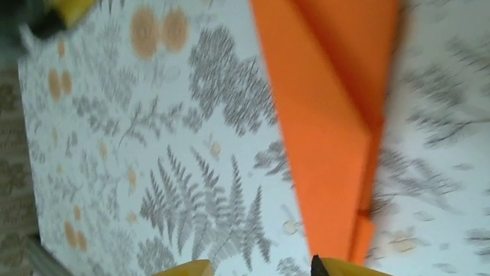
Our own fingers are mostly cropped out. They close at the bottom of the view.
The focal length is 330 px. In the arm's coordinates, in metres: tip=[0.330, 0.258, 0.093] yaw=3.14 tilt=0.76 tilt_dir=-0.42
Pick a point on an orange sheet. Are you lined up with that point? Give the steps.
Orange sheet: pixel (325, 27)
Going straight down, the gripper lands at: (376, 201)
Gap right in the picture ≈ -0.023 m
Gap up in the picture ≈ 0.082 m
Picture right, in the arm's axes = (cos(yaw), sin(yaw)) = (cos(3.14), sin(3.14)) = (-1.000, 0.002)
Picture up, in the arm's axes = (-sin(yaw), cos(yaw)) = (-0.002, -1.000)
Move = gap right × picture right + gap up × picture up = -0.023 × (-1.000, 0.002) + 0.082 × (-0.002, -1.000) = (0.023, -0.082) m
New position = tip + move = (0.330, 0.258) + (0.023, -0.082) = (0.353, 0.176) m
Distance to move = √(0.023² + (-0.082)²) = 0.085 m
Lined up (within 0.02 m)? 0.085 ≥ 0.02, so no
